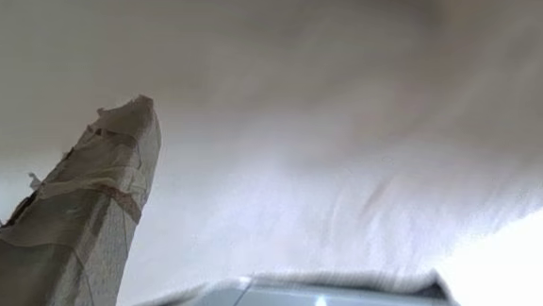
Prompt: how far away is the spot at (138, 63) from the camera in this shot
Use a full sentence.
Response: Looking through the camera, the spot at (138, 63) is about 19.9cm away.

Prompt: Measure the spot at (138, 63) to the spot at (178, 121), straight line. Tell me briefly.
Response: Straight-line distance, the spot at (138, 63) to the spot at (178, 121): 3.0cm.

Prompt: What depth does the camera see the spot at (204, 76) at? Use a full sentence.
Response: The spot at (204, 76) appears at a camera distance of 21.0cm.

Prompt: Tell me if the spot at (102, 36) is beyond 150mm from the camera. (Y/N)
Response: Y

